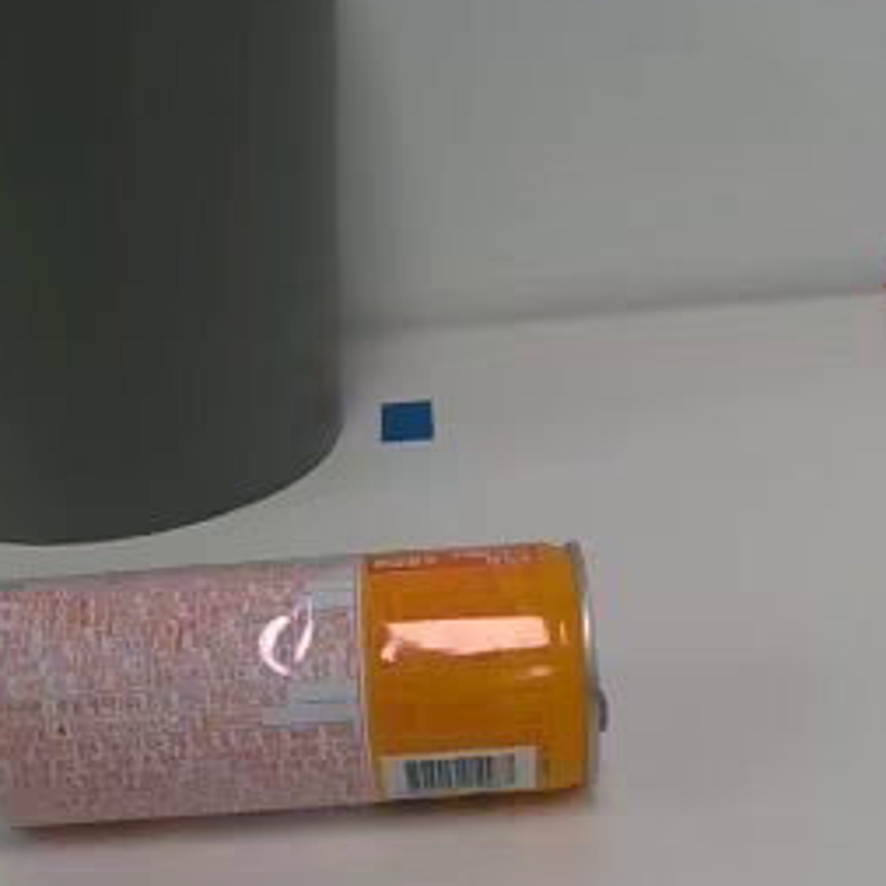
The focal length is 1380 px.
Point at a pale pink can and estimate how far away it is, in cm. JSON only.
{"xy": [271, 684], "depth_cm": 27.0}
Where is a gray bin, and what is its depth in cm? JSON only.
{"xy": [36, 82], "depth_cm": 34.9}
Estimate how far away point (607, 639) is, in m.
0.35
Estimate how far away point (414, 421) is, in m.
0.49
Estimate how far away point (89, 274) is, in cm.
37.9
